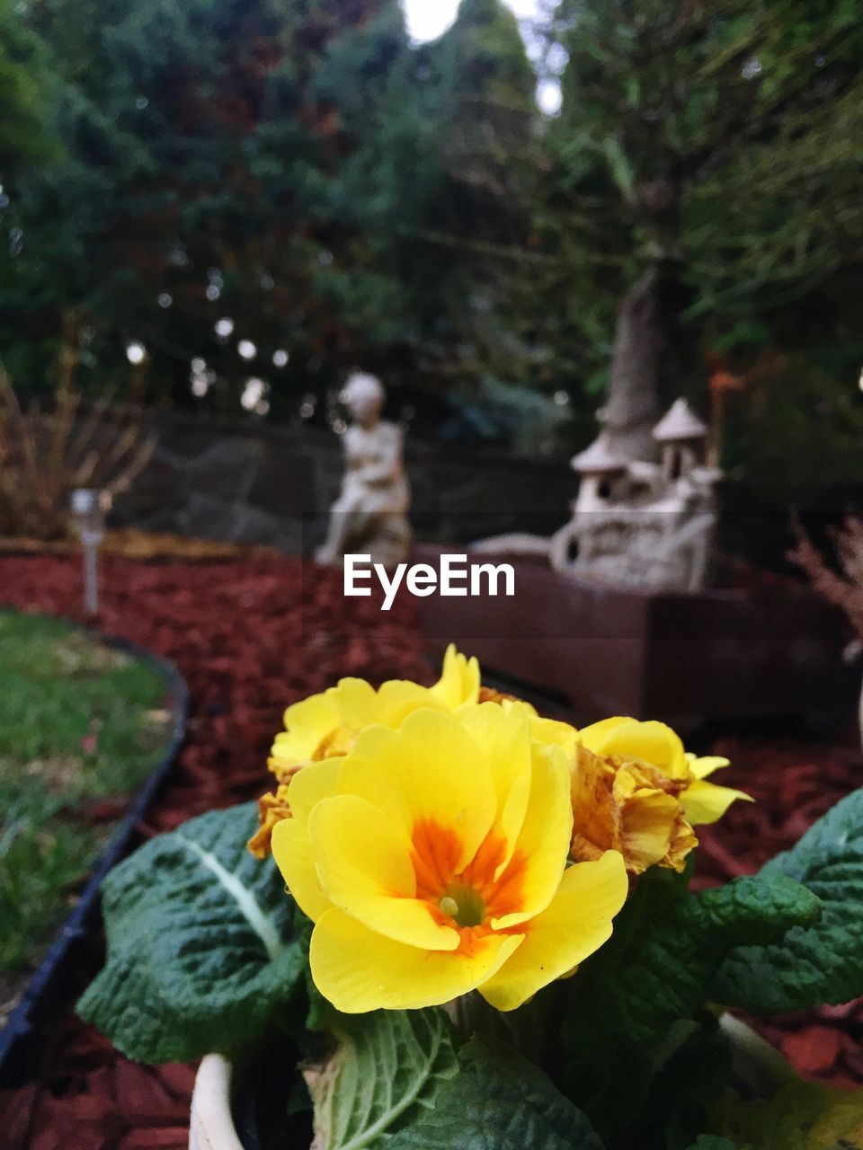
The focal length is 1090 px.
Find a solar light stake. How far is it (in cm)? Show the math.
Location: (90, 538)
Edge pixels: (90, 488), (93, 614)
Size in the image = sqrt((93 - 90)^2 + (614 - 488)^2) = 126 px
True size: about 28.4 cm
Distance = focal length * true size / size in the image = 1090 * 28.4 / 126 = 245.7 cm
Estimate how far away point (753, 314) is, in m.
2.477
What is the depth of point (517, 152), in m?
2.598
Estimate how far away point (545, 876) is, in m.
0.799
